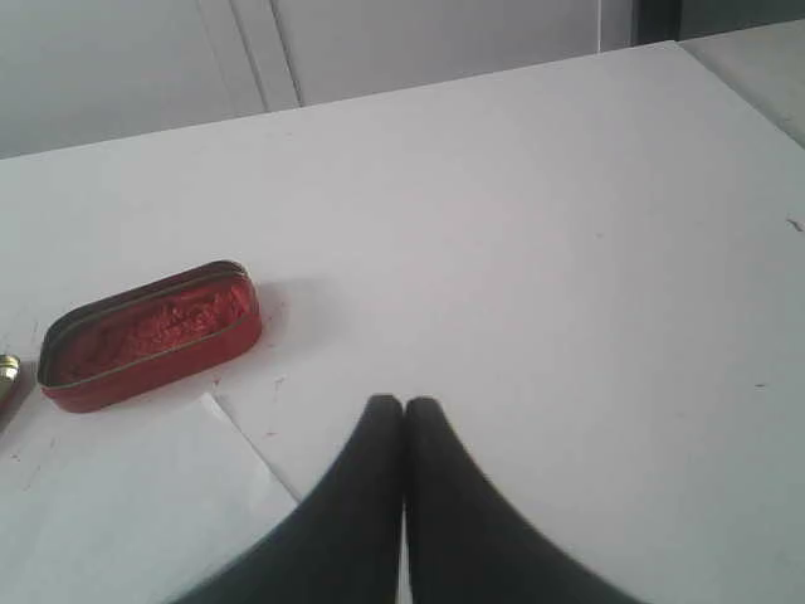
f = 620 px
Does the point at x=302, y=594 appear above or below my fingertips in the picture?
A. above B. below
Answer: B.
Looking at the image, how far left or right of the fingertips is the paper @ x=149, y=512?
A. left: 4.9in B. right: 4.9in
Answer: A.
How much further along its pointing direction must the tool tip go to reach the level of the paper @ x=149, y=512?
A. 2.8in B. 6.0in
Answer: B.
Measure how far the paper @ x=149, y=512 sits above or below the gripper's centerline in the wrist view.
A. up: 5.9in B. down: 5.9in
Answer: B.
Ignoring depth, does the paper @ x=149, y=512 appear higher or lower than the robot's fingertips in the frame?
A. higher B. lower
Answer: B.
